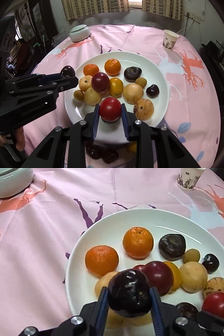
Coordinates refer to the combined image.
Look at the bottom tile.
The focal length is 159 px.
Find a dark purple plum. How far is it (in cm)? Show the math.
Location: (129, 293)
Opposite edges: (126, 269), (132, 318)
Apparent span = √((132 - 126)² + (318 - 269)²) = 49 px
True span ≈ 3.5 cm
Depth = focal length · true span / apparent span = 159 · 3.5 / 49 = 11.4 cm
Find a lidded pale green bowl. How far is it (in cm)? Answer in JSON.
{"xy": [11, 175], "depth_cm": 29.3}
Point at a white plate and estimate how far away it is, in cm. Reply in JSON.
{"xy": [180, 221], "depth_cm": 28.0}
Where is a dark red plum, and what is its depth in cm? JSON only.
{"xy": [158, 277], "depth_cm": 16.5}
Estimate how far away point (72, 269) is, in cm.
19.5
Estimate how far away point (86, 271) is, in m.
0.212
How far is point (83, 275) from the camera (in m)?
0.206
